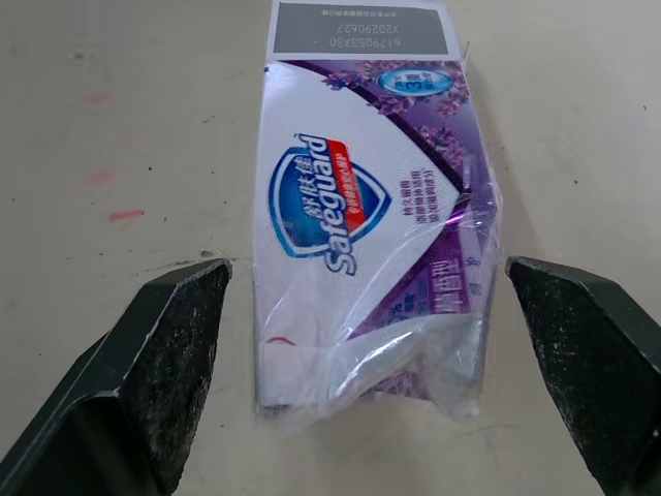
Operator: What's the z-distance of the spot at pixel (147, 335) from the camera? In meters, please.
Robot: 0.062 meters
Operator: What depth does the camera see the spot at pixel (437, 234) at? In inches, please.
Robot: 3.6 inches
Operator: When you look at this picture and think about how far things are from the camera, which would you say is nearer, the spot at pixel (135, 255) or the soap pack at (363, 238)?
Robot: the soap pack at (363, 238)
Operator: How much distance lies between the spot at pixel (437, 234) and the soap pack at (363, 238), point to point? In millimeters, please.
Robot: 17 millimeters
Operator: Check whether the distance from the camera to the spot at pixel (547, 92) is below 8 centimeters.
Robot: no
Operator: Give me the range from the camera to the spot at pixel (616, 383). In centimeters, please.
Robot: 6.5 centimeters
